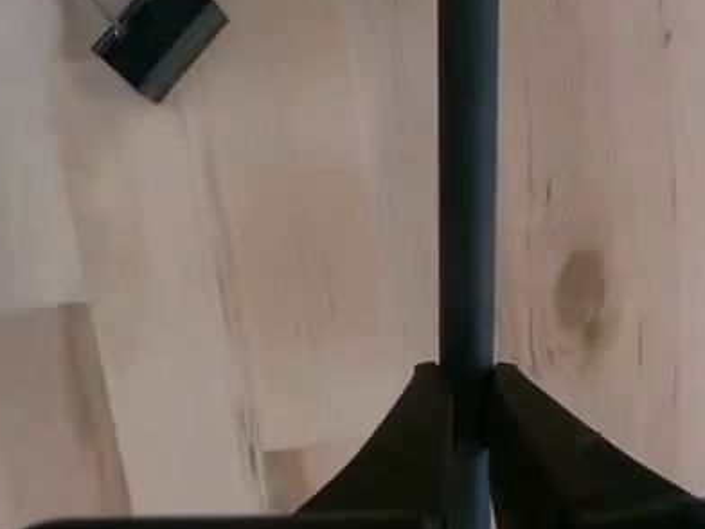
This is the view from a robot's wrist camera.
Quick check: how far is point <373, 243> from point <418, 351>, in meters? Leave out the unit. 0.037
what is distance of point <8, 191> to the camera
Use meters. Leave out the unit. 0.178
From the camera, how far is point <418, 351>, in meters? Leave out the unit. 0.186
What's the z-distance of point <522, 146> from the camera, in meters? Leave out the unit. 0.179
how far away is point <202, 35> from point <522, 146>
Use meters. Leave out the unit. 0.098
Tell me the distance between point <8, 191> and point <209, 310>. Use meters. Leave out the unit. 0.065
